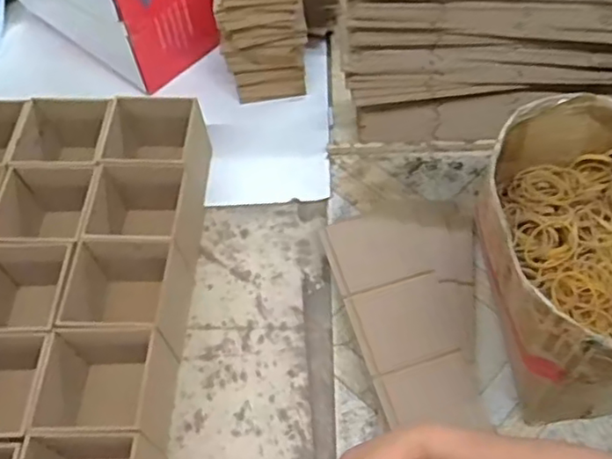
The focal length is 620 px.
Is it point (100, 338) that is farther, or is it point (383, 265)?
point (383, 265)

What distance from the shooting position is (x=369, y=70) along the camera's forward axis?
0.84 m

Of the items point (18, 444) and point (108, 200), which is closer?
point (18, 444)

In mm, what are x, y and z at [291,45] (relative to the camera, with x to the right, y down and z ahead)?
(-19, -276, 949)

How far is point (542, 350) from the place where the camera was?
1.963 feet

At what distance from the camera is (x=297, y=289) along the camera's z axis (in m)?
0.82

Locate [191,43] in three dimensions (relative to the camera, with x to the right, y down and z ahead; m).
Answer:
(-0.180, -0.296, 1.026)

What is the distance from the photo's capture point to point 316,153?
39.99 inches

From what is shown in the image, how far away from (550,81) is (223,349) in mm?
571

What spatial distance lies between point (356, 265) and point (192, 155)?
0.26m

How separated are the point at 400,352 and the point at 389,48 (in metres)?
0.39

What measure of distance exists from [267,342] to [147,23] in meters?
0.51

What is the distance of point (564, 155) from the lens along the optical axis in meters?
0.75

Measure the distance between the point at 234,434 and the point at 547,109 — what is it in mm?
515

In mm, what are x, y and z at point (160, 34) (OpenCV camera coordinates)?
(-218, -295, 980)

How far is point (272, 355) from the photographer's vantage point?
2.539 ft

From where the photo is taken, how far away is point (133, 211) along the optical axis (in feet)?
2.92

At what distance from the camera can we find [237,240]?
2.872 ft

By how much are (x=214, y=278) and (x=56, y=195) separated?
27.5cm

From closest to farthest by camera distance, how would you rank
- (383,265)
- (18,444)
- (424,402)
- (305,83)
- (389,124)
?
(18,444), (424,402), (383,265), (389,124), (305,83)

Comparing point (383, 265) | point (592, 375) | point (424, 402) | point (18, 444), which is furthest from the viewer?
point (383, 265)

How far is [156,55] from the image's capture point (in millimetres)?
991
